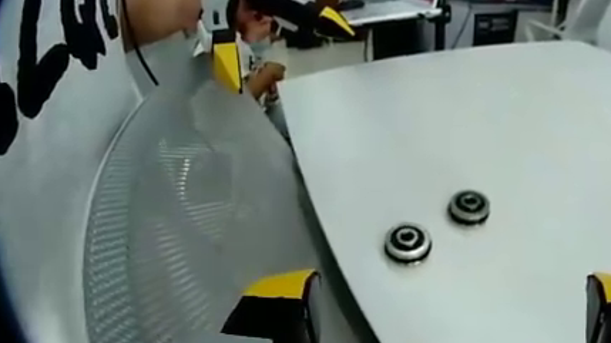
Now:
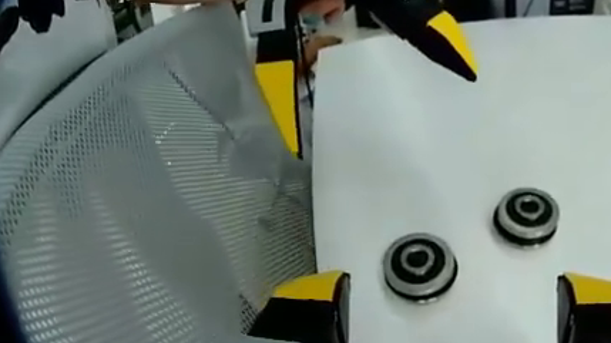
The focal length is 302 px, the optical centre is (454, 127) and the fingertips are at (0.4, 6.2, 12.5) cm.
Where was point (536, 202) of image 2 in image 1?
[474, 198]
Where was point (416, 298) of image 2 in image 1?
[407, 261]
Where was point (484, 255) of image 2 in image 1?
[445, 232]
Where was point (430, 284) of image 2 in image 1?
[416, 251]
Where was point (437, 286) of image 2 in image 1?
[421, 253]
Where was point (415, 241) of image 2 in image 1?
[403, 227]
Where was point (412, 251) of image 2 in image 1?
[403, 232]
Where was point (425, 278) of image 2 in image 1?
[413, 247]
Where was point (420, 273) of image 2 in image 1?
[410, 245]
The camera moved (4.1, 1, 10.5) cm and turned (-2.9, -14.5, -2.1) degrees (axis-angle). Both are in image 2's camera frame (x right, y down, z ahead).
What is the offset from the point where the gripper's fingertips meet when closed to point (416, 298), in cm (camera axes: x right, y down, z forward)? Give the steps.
In image 1: (407, 261)
Lens distortion: noticeable, but triangulation still works here
With the camera's turn undone = (407, 261) rotated by (2.9, 14.5, 2.1) degrees = (480, 242)
Parallax in x = 480 - 416 = 64 px
Pixels from centre = 480 - 454 = 26 px
Depth = (focal length × move right - pixels from centre × move ahead) / parallax = (302 × 4.1 - 26 × 10.5) / 64 = (1238.2 - 273) / 64 = 965.2 / 64 = 15.1 cm
Right of the camera ≈ -2.2 cm
Down from the camera ≈ 9.7 cm
From the fingertips = (right, down, depth) - fingertips = (-2.2, 9.7, 15.1) - (0.4, 6.2, 12.5) = (-2.6, 3.5, 2.6) cm
Between the fingers? no
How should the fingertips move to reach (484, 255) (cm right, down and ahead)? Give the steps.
In image 1: (445, 232)
Lens distortion: small
With the camera's turn undone = (445, 232) rotated by (2.9, 14.5, 2.1) degrees = (518, 218)
Parallax in y = 218 - 255 = -37 px
Pixels from centre = 218 - 127 = 91 px
Depth = (focal length × move down - pixels from centre × move ahead) / parallax = (302 × 1 - 91 × 10.5) / (-37) = (302 - 955.5) / (-37) = -653.5 / (-37) = 17.7 cm
Right of the camera ≈ 1.9 cm
Down from the camera ≈ 8.0 cm
From the fingertips = (right, down, depth) - fingertips = (1.9, 8.0, 17.7) - (0.4, 6.2, 12.5) = (1.5, 1.8, 5.2) cm
Between the fingers? no
